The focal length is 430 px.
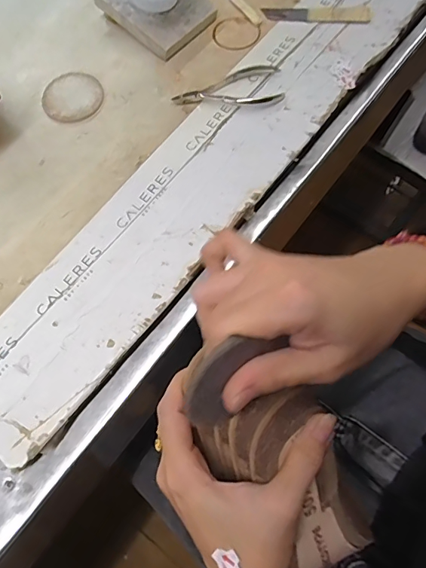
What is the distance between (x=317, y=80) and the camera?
403 millimetres

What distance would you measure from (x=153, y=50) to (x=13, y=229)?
0.737 feet

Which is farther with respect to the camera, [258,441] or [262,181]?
[262,181]

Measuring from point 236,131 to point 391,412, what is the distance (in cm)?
29.8

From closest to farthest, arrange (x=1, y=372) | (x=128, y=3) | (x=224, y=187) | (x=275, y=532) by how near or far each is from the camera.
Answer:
(x=275, y=532) < (x=1, y=372) < (x=224, y=187) < (x=128, y=3)

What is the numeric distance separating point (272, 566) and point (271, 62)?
41.3 cm

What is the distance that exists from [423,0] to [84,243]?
1.351 feet

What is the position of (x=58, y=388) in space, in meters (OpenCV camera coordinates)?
(-0.115, 0.077, 0.311)

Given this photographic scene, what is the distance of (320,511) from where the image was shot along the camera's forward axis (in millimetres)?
282

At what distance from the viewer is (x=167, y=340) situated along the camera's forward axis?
34.3 centimetres

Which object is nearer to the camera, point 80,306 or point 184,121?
point 80,306

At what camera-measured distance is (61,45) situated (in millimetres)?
424

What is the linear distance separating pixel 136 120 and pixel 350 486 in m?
0.373

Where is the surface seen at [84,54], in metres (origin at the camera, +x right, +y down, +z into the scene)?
(-0.131, -0.234, 0.420)

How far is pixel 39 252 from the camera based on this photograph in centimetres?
34.5

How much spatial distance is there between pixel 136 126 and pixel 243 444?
0.293 meters

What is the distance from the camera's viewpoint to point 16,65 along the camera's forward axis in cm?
41.5

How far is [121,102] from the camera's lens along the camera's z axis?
1.314 feet

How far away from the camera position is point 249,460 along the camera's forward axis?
249mm

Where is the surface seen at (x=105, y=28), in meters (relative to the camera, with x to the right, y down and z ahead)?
(-0.113, -0.268, 0.432)

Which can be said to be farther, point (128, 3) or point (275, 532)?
point (128, 3)

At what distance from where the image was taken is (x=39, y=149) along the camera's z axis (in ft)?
1.254

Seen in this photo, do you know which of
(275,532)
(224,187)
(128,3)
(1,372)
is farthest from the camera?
(128,3)
